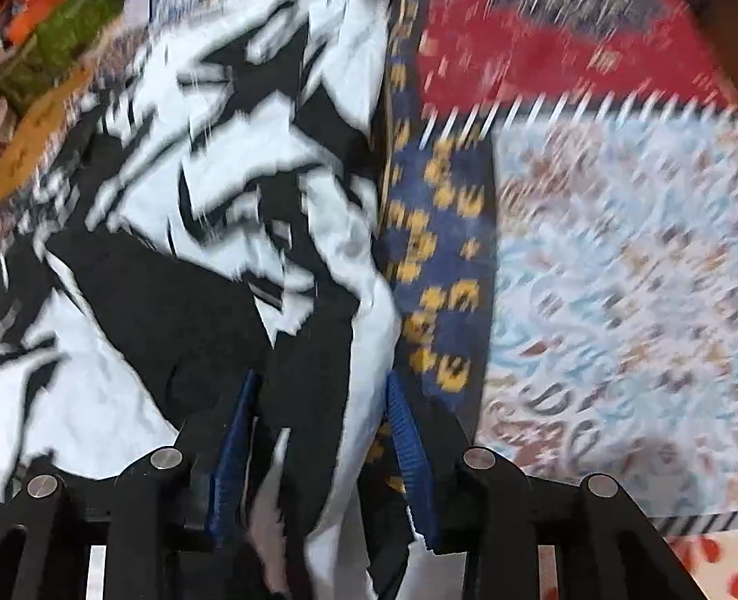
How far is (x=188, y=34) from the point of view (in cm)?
29.4

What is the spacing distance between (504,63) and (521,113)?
0.099 ft

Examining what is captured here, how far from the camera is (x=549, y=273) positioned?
15.2cm

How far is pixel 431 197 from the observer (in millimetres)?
180

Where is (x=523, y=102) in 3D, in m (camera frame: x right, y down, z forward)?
(0.069, -0.084, 0.160)

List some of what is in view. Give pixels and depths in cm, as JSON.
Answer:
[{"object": "green bag", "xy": [52, 31], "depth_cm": 95.9}]

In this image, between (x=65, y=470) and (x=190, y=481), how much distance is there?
12.3cm

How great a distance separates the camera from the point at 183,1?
493 millimetres

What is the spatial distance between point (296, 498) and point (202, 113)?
9.37 inches

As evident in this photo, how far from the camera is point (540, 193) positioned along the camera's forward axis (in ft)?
0.51

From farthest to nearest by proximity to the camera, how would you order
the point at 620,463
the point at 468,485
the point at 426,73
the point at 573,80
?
the point at 426,73, the point at 573,80, the point at 620,463, the point at 468,485

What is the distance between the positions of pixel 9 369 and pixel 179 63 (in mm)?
256

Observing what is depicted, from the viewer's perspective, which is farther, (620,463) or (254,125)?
(254,125)

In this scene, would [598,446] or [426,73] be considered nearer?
[598,446]

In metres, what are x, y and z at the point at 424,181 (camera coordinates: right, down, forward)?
(0.026, -0.053, 0.182)

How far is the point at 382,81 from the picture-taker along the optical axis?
192 millimetres

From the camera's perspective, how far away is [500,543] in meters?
0.05

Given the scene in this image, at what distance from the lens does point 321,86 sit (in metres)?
0.19
